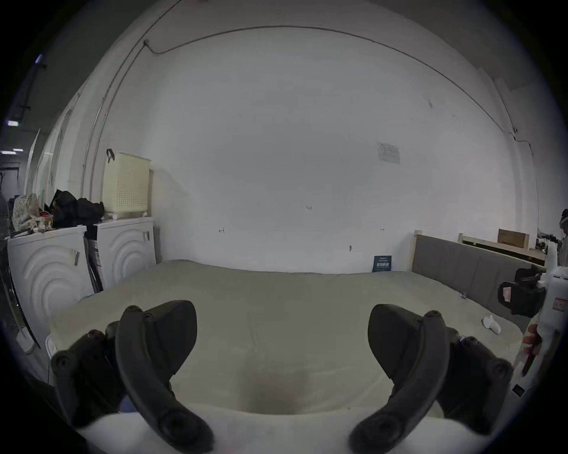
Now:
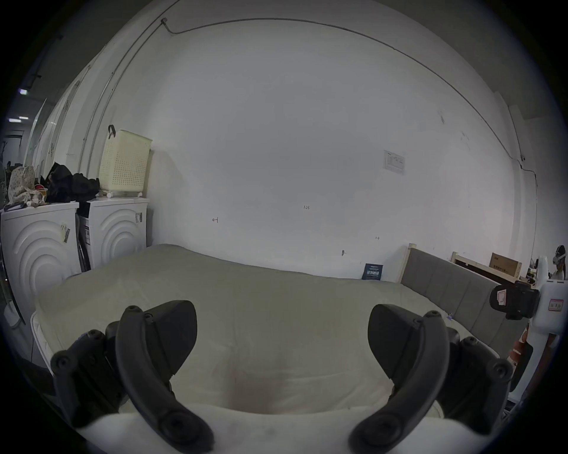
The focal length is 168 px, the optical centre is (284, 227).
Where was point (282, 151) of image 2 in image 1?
[279, 156]
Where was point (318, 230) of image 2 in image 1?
[323, 229]
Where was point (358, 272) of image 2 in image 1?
[368, 265]
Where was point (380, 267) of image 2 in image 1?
[389, 258]
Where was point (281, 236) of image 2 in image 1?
[287, 239]
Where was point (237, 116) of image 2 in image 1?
[231, 128]
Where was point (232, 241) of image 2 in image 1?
[240, 249]
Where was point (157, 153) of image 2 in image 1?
[157, 172]
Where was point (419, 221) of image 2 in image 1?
[422, 207]
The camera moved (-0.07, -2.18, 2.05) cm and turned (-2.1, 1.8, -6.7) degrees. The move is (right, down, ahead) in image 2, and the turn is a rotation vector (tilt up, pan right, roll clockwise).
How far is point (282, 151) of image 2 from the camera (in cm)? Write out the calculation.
Match in image 1: (279, 156)
Lens distortion: small
Without the rotation = (279, 156) rotated by (2.1, -1.8, 6.7) degrees = (282, 148)
Shift in y = 148 - 151 = -3 px, too small to triangulate
Depth ≈ 113.0 cm
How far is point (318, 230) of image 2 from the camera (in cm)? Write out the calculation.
Match in image 1: (323, 229)
Lens distortion: small
Without the rotation = (323, 229) rotated by (2.1, -1.8, 6.7) degrees = (317, 227)
Shift in y = 227 - 230 = -3 px, too small to triangulate
Depth ≈ 120.2 cm
